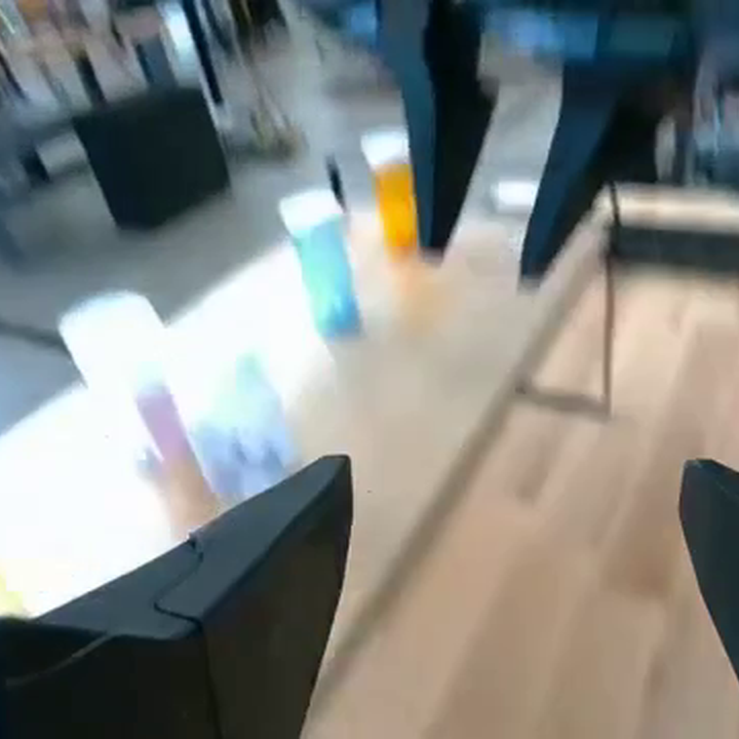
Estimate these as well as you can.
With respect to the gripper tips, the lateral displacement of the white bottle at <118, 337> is 135 mm to the left.
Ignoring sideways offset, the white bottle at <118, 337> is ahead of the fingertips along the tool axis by 127 mm.
